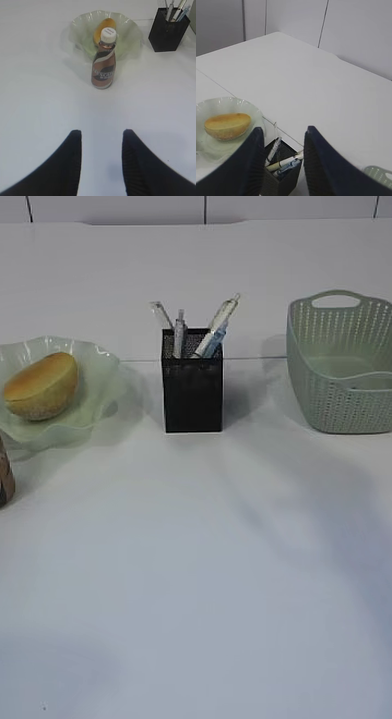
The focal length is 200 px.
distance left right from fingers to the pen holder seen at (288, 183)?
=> 1.3 cm to the right.
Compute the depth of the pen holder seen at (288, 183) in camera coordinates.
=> 40.8 cm.
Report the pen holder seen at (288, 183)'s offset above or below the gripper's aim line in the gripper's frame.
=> 26.8 cm down.
